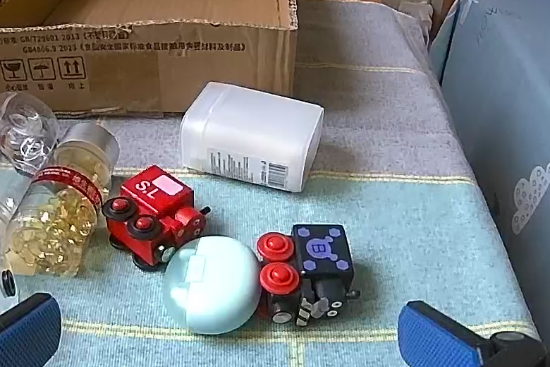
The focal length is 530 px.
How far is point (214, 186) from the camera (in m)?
0.35
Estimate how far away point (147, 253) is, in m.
0.29
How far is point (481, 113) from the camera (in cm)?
90.4
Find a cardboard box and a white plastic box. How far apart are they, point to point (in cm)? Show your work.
Cardboard box: pixel (129, 25), depth ≈ 35.4 cm
White plastic box: pixel (254, 137), depth ≈ 33.1 cm
Offset in the image plane ≈ 11.9 cm
Depth offset = 35.4 - 33.1 = 2.3 cm
Distance = sqrt(offset in the image plane^2 + depth offset^2) = sqrt(11.9^2 + 2.3^2) = 12.1 cm
